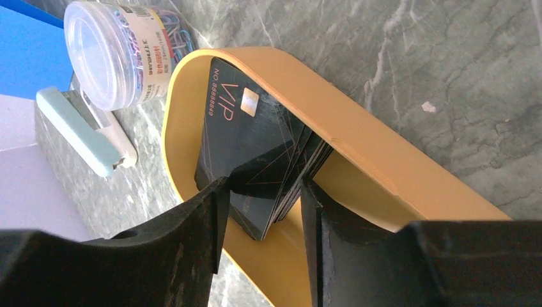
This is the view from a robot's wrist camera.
distance camera to point (339, 183): 14.3 cm
distance camera to point (223, 75): 12.4 cm
distance camera to point (132, 150): 28.9 cm
distance camera to point (390, 192): 8.2 cm
distance camera to point (212, 15): 16.3 cm
distance camera to point (378, 196): 13.2 cm
distance from camera to point (417, 112): 11.2 cm
